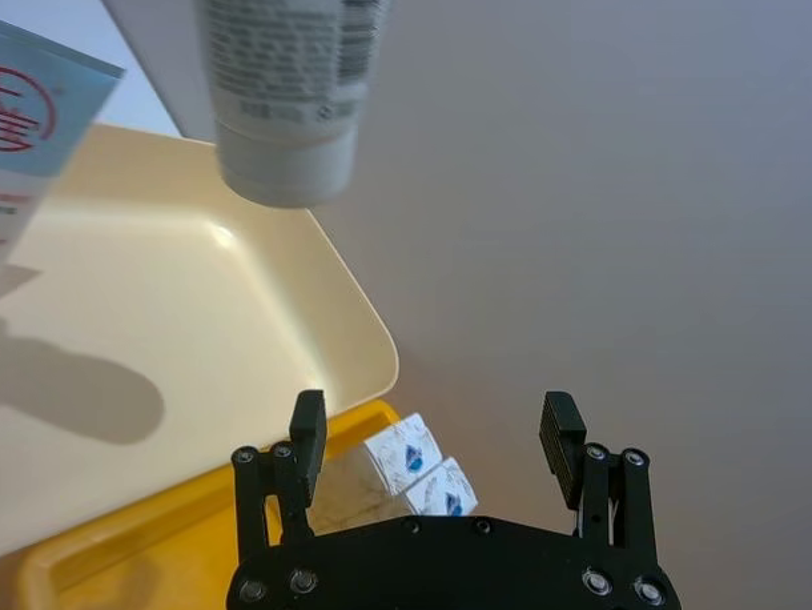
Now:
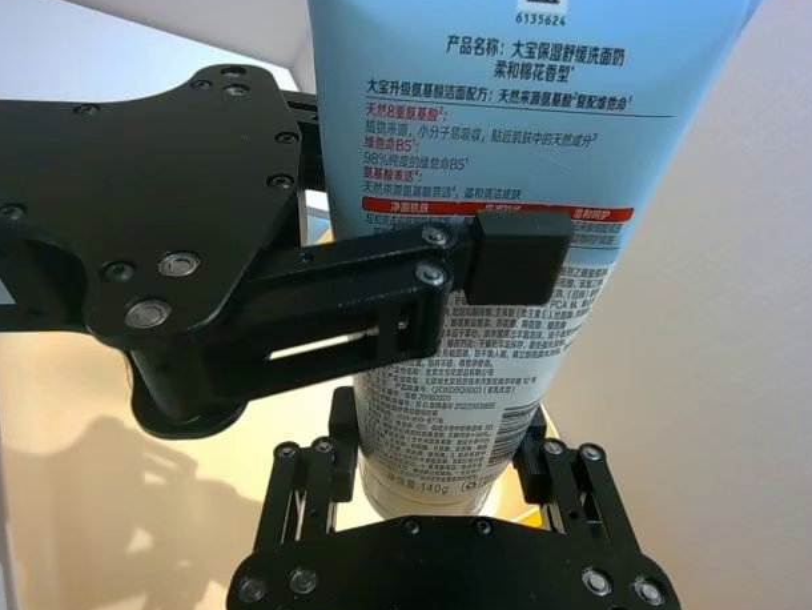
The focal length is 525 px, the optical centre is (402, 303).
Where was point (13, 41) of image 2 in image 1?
out of view
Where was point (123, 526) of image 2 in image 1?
out of view
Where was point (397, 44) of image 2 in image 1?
out of view
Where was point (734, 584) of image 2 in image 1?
hidden
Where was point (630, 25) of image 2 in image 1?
out of view
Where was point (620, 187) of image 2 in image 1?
moved
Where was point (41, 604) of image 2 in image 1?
out of view
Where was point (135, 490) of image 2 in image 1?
out of view
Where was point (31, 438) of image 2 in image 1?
out of view
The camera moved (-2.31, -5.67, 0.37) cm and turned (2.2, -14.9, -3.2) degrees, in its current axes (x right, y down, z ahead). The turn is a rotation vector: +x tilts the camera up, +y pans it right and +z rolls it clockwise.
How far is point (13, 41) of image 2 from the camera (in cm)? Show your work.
In image 1: out of view, so can't triangulate
Estimated depth ≈ 51.4 cm
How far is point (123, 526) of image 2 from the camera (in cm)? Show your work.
In image 1: out of view, so can't triangulate
Estimated depth ≈ 28.3 cm
